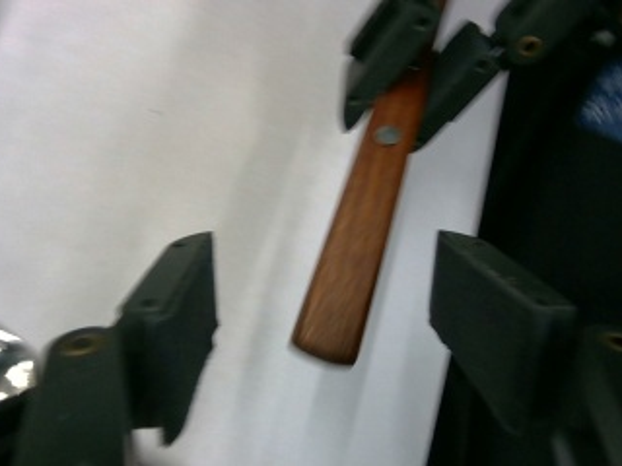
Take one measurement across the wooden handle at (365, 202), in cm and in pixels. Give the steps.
Real size ≈ 1.3 cm
Opposite edges: (343, 195), (393, 212)
Size in the image = √((393 - 343)² + (212 - 195)²) = 53 px
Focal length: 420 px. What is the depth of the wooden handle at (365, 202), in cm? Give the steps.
Distance = focal length · real size / size in the image = 420 · 1.3 / 53 = 10.3 cm
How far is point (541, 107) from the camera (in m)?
0.210
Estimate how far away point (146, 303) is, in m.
0.071
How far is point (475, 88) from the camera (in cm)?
12.1
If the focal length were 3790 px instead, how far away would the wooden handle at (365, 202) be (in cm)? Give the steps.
Distance = focal length · real size / size in the image = 3790 · 1.3 / 53 = 93.0 cm
